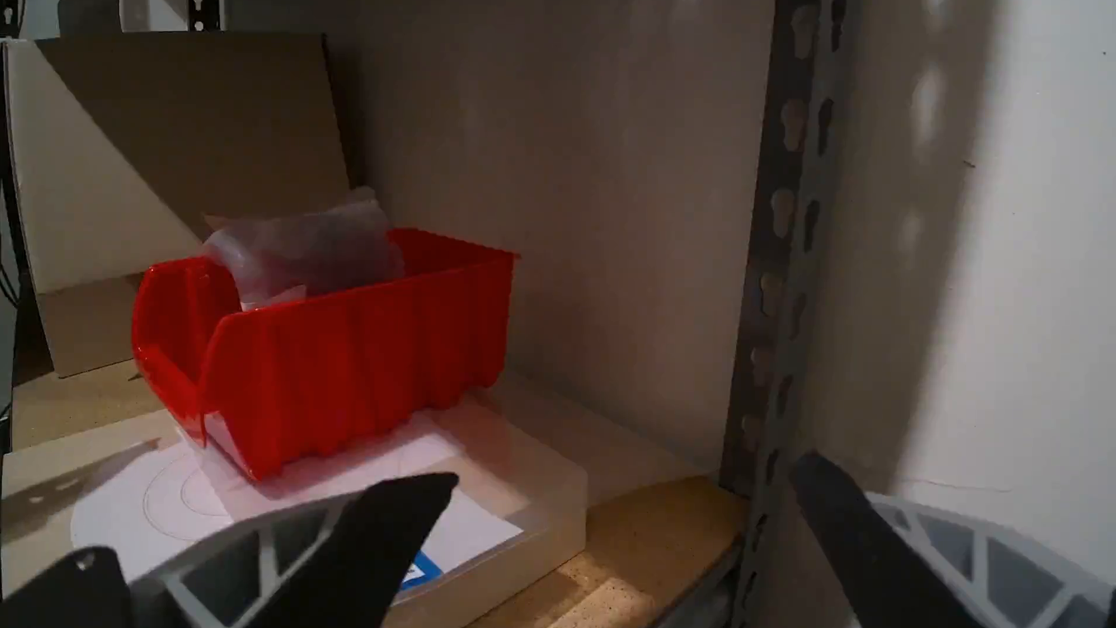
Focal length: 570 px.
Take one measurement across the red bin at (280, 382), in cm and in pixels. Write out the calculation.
True size ≈ 16.2 cm
Edges: (145, 379), (507, 329)
Apparent size = √((507 − 145)² + (379 − 329)²) = 365 px
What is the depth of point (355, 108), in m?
0.495
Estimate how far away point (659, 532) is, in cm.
27.7
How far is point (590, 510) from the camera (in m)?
0.289
